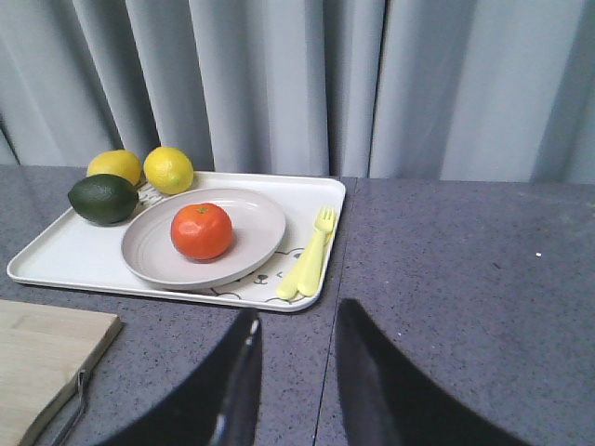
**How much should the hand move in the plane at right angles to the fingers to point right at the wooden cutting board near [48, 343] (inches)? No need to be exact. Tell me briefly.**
Roughly 9 in left and 8 in down.

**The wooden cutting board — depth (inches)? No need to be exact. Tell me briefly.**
17 in.

